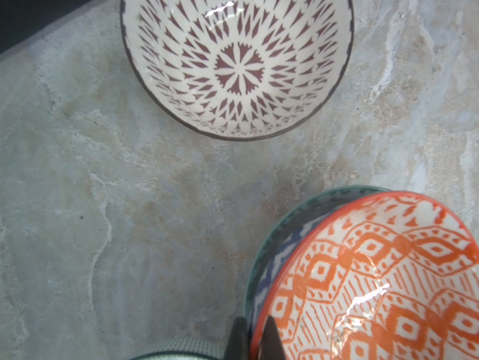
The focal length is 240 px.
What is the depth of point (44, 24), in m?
0.145
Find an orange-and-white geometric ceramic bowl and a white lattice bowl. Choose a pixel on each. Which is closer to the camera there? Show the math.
Orange-and-white geometric ceramic bowl: at (379, 300), depth ≈ 14.1 cm
White lattice bowl: at (237, 39), depth ≈ 16.5 cm
Compare the depths: 14.1 < 16.5
Answer: orange-and-white geometric ceramic bowl
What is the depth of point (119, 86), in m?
0.171
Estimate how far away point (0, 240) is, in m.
0.163
